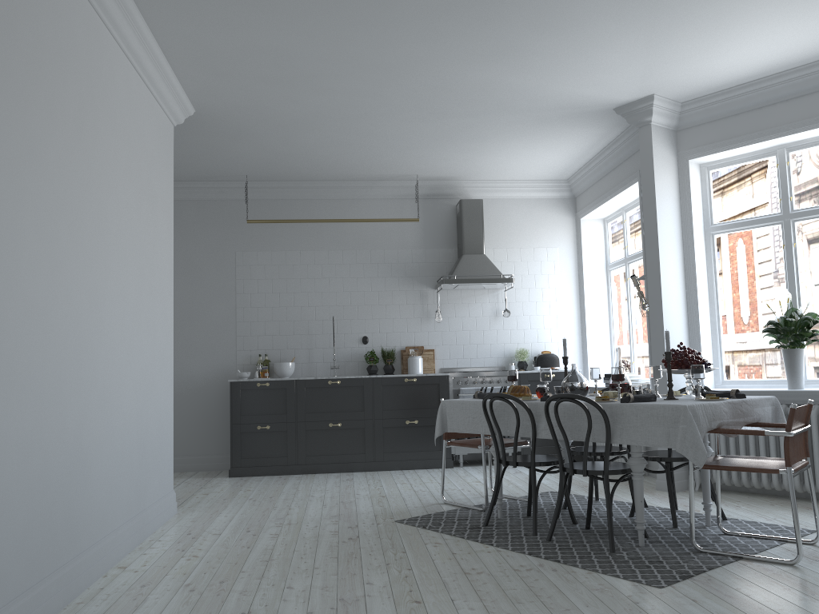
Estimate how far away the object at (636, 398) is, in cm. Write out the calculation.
Endpoints: (620, 398), (657, 396)
True size ≈ 21.6 cm
Apparent size = √((657 − 620)² + (398 − 396)²) = 37 px
Focal length ≈ 710 px
Distance from the camera = focal length × true size ÷ apparent size = 710 × 21.6 ÷ 37 = 414.5 cm
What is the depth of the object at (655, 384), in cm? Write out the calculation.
Endpoints: (658, 365), (659, 397)
True size ≈ 21.9 cm
Apparent size = √((659 − 658)² + (397 − 365)²) = 32 px
Distance from the camera = focal length × true size ÷ apparent size = 710 × 21.9 ÷ 32 = 485.9 cm
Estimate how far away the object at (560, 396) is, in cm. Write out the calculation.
Endpoints: (540, 400), (574, 394)
True size ≈ 22.8 cm
Apparent size = √((574 − 540)² + (400 − 394)²) = 35 px
Distance from the camera = focal length × true size ÷ apparent size = 710 × 22.8 ÷ 35 = 462.5 cm
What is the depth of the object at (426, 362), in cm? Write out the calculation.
Endpoints: (401, 362), (435, 362)
True size ≈ 40.6 cm
Apparent size = 435 − 401 = 34 px
Distance from the camera = focal length × true size ÷ apparent size = 710 × 40.6 ÷ 34 = 847.8 cm
